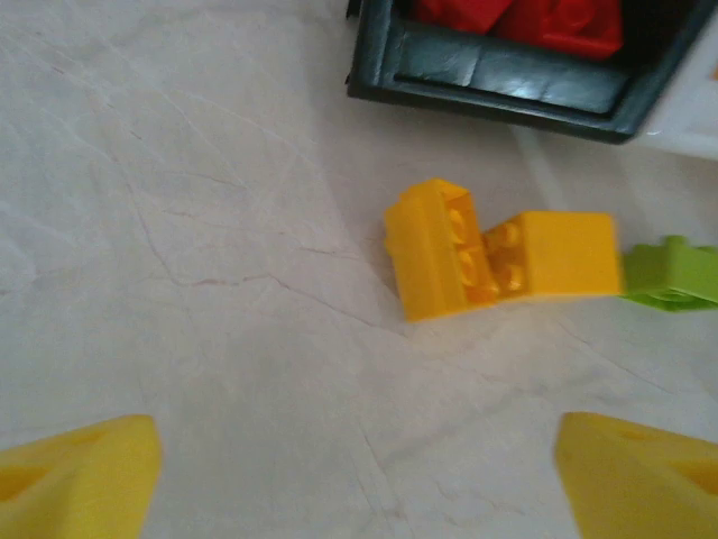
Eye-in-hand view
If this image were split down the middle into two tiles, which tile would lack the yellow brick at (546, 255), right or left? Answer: Left.
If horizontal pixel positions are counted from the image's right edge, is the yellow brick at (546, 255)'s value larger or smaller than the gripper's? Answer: Smaller.
